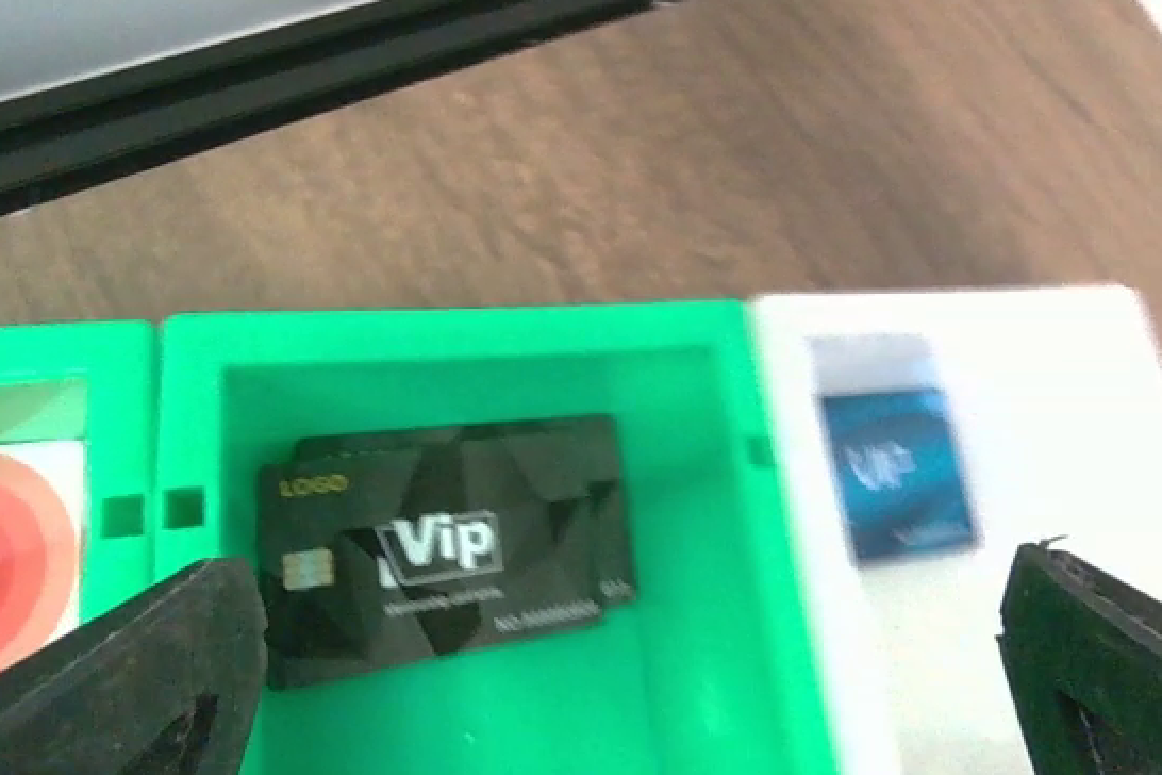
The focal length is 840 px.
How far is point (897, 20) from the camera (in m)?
0.357
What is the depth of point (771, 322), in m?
0.191
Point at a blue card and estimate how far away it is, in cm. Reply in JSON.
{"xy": [897, 463], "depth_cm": 27.3}
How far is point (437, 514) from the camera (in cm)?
22.1
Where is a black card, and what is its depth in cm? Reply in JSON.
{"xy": [418, 543], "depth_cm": 21.7}
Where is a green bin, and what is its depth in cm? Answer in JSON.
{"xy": [684, 699], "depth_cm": 21.6}
